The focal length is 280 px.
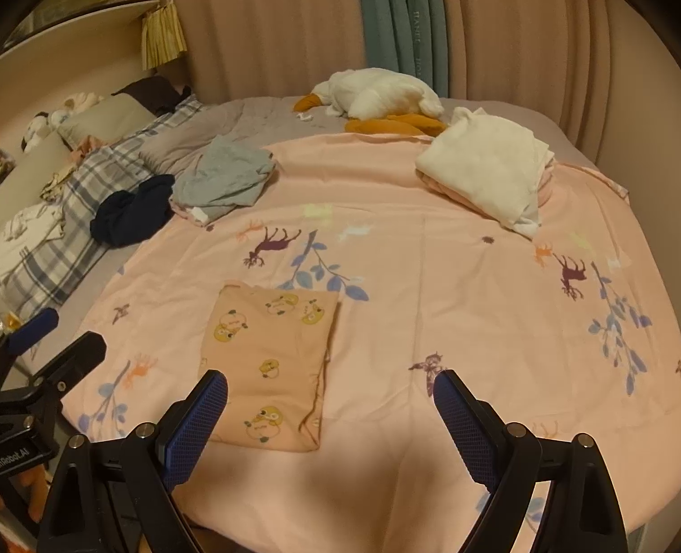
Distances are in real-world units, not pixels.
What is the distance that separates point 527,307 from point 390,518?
35.0cm

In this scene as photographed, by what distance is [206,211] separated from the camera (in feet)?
1.960

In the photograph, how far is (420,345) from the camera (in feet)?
1.120

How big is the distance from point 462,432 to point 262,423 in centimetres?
27.7

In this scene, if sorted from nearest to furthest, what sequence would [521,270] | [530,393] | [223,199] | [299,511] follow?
[299,511]
[530,393]
[521,270]
[223,199]

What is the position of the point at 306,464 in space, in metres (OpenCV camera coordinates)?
(-0.036, 0.203, 0.247)

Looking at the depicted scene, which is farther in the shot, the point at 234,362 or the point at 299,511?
the point at 234,362

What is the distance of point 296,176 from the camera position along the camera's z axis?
2.223 ft

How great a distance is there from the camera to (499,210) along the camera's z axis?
472 mm

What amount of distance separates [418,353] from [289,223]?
37.2 cm

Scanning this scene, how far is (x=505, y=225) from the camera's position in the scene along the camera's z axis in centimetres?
48.2

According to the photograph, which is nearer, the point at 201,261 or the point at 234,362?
the point at 234,362

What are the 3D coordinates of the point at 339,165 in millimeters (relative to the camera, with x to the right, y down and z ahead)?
(-1, -271, 635)

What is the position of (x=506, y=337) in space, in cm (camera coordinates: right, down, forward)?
(23.4, 8.1, 33.1)

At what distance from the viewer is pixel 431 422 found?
0.268m

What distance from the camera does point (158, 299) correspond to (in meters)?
0.448

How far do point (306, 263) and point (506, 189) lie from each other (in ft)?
1.369

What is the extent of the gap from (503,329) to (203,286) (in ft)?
1.636

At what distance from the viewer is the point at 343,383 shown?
31.5cm

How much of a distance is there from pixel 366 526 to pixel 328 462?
0.087 meters

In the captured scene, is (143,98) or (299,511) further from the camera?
(143,98)

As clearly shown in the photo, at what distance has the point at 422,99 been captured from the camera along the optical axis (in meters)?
0.655

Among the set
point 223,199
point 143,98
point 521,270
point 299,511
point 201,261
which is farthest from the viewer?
point 143,98
